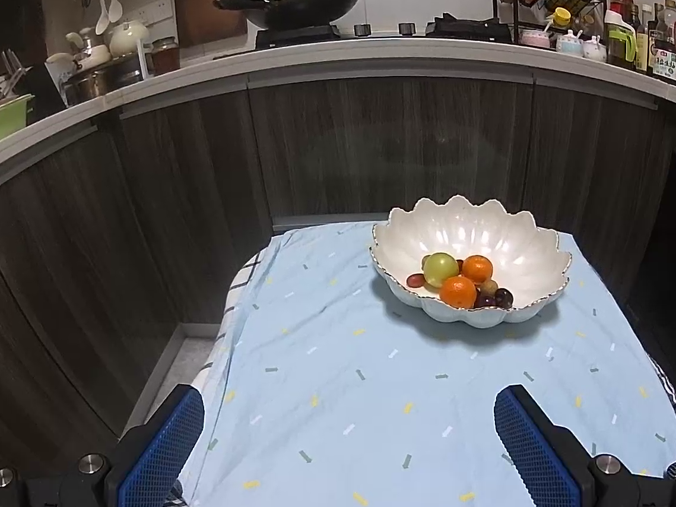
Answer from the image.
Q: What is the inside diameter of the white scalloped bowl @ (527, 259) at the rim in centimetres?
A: 26.9
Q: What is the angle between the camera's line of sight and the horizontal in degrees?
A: 32
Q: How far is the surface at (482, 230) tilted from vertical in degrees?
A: 44
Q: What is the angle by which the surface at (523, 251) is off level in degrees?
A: 49
